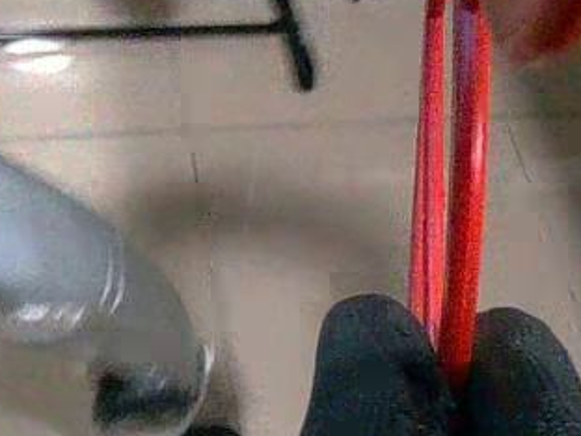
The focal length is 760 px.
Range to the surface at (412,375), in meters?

0.072 meters

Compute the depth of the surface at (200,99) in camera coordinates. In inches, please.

46.6 inches

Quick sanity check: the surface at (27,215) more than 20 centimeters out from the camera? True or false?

True

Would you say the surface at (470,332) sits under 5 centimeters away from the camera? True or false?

False

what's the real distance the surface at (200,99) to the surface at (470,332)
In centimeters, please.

113.2 centimeters

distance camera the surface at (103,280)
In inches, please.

19.2 inches

